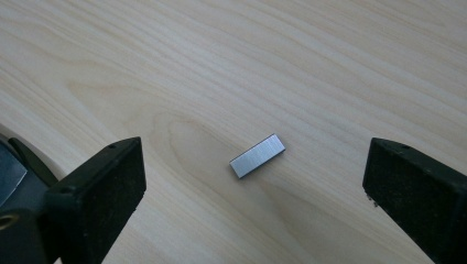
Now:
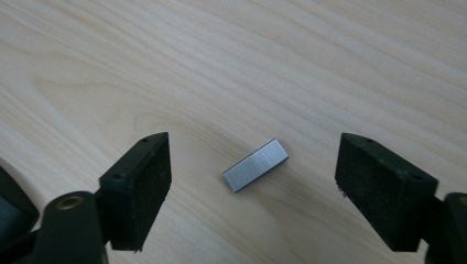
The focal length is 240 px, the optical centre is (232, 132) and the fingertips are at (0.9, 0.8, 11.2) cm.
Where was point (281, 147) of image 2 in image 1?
[279, 141]
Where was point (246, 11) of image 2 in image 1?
[250, 29]
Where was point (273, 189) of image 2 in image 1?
[271, 177]
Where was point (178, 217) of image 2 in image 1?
[190, 200]
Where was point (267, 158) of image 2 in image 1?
[267, 150]
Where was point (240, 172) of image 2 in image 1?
[244, 161]
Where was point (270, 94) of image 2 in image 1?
[270, 97]
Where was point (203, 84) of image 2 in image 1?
[213, 88]
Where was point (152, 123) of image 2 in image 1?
[169, 121]
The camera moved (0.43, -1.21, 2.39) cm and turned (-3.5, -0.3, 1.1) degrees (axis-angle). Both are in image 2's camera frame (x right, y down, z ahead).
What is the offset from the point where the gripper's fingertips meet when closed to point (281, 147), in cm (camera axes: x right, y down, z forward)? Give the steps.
In image 1: (279, 141)
Lens distortion: small
Corrected for the turn = (279, 141) rotated by (3.5, 0.3, -1.1) degrees = (280, 125)
Disparity in y = 125 - 147 = -22 px
Pixels from centre = 125 - 132 = -7 px
Depth = (focal length * move down - pixels from centre * move ahead) / disparity = (240 * (-1.21) - (-7) * 2.39) / (-22) = (-290.4 - (-16.73)) / (-22) = -273.67 / (-22) = 12.4 cm
Right of the camera = (x - centre x) * depth / focal length = (281 - 232) * 12.4 / 240 = 2.5 cm
Down from the camera = (y - centre y) * depth / focal length = (147 - 132) * 12.4 / 240 = 0.8 cm
Offset = (right, down, depth) - fingertips = (2.5, 0.8, 12.4) - (0.9, 0.8, 11.2) = (1.6, 0.0, 1.2) cm
Between the fingers? maybe
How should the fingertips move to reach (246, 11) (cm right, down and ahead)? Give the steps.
In image 1: (250, 29)
Lens distortion: small
Corrected for the turn = (250, 29) rotated by (3.5, 0.3, -1.1) degrees = (250, 11)
Disparity in x = 250 - 246 = 4 px, too small to triangulate
Estimated depth: about 15.2 cm
Right of the camera = (x - centre x) * depth / focal length = (246 - 232) * 15.2 / 240 = 0.9 cm
Down from the camera = (y - centre y) * depth / focal length = (11 - 132) * 15.2 / 240 = -7.7 cm
Offset = (right, down, depth) - fingertips = (0.9, -7.7, 15.2) - (0.9, 0.8, 11.2) = (0.0, -8.5, 4.0) cm
Between the fingers? no
